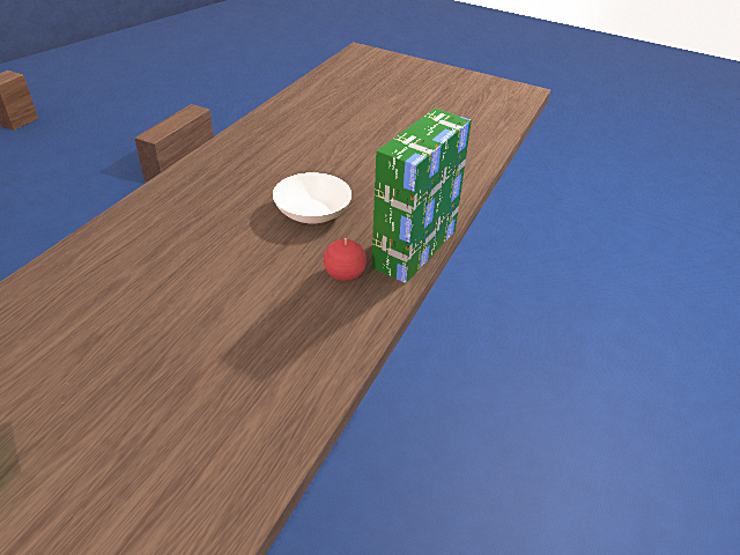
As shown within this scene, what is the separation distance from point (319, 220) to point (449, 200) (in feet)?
0.66

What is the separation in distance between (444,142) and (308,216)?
251mm

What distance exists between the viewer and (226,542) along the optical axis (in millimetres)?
621

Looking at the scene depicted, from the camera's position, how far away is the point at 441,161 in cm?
84.9

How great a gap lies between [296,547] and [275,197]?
0.93 m

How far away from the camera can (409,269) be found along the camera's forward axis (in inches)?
35.66

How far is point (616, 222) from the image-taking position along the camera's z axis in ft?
8.53

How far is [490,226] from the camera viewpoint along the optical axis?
2549 mm

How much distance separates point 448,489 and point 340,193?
3.120 feet

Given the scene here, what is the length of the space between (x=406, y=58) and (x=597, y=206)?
1469mm

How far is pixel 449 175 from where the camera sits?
35.22 inches

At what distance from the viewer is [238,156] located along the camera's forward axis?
1163 millimetres

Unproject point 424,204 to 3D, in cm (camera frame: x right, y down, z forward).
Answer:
(7.5, -10.0, 85.8)

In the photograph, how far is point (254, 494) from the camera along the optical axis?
2.165ft

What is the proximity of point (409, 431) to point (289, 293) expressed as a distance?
1.01 m

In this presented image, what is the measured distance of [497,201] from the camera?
2.69m

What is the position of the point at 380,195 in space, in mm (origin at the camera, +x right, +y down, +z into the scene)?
(15, -109, 848)

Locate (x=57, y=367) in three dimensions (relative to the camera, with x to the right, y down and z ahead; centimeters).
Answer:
(-36.9, 10.6, 78.2)
